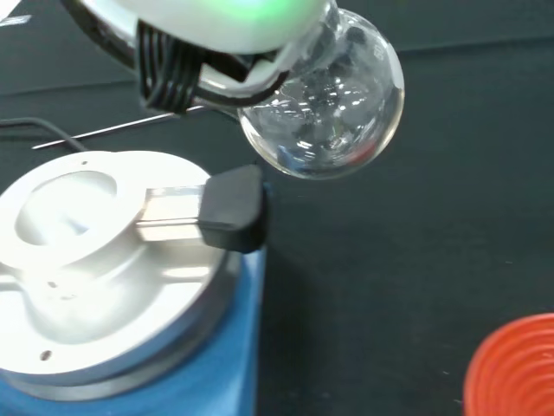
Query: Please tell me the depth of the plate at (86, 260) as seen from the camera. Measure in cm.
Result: 23.5cm
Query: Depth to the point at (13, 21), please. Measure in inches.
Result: 26.3in
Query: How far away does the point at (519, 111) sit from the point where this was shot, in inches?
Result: 17.0in
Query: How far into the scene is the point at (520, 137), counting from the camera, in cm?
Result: 41.1cm
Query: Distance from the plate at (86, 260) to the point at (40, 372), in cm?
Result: 5.2cm
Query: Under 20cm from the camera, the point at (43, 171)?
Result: no
